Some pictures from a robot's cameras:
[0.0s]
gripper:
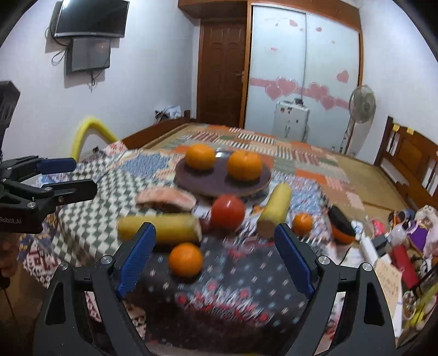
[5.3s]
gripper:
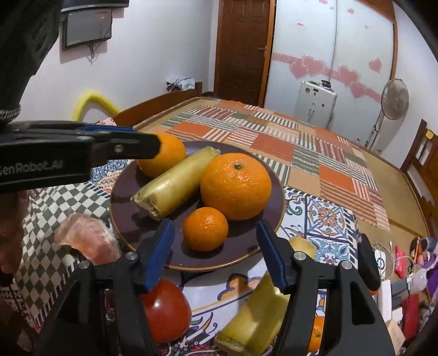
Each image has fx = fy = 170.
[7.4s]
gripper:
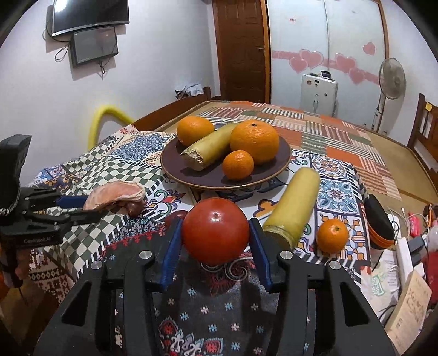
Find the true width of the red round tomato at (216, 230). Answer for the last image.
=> 4.6 cm
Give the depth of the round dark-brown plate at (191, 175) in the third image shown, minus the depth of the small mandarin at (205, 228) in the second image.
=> 9.9 cm
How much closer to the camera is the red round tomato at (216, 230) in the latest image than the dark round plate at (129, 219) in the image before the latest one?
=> 5.5 cm
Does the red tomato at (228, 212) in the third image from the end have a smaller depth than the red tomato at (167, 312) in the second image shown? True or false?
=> False
